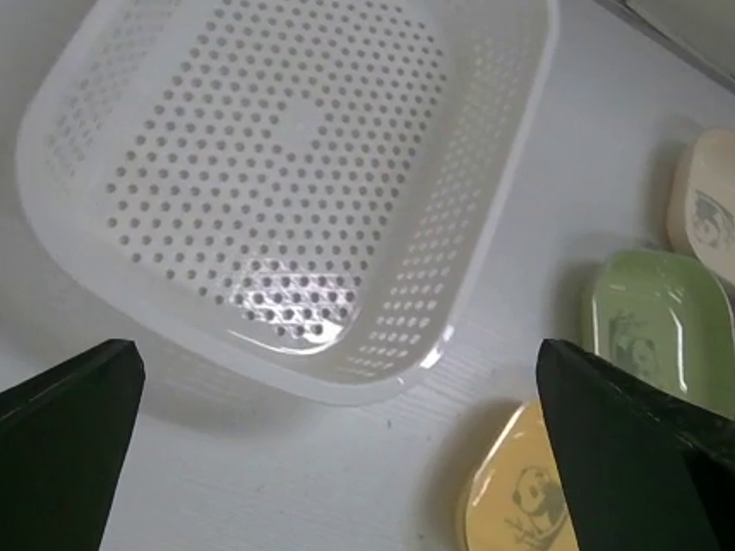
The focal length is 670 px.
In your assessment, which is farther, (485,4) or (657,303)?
(657,303)

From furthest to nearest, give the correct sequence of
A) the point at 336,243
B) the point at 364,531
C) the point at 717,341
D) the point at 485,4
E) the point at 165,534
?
the point at 717,341 → the point at 485,4 → the point at 336,243 → the point at 364,531 → the point at 165,534

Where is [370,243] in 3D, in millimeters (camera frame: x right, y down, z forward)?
(2, -21, 449)

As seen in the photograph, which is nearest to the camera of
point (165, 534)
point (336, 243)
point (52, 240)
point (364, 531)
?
point (52, 240)

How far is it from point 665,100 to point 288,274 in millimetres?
405

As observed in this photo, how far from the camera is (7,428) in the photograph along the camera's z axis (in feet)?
0.311

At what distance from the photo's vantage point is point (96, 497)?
126mm

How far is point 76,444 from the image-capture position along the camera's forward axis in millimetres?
117

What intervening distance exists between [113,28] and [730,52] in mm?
583

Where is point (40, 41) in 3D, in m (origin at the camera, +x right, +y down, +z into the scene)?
(-0.193, -0.138, 0.392)

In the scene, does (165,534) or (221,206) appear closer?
(165,534)

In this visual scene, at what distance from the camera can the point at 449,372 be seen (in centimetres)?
45.5

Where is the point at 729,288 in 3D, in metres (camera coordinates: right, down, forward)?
(0.316, 0.011, 0.583)

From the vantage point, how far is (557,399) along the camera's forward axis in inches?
5.45

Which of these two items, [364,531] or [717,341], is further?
[717,341]

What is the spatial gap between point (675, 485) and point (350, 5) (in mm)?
459

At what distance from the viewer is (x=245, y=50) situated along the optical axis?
441 millimetres

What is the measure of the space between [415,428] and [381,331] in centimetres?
7.3

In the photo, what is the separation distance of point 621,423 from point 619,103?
0.539 m

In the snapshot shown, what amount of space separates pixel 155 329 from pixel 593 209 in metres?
0.375

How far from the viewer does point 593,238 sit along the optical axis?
0.535 meters

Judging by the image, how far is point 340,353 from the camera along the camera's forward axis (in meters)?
0.418

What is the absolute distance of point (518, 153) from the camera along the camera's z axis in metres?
0.409
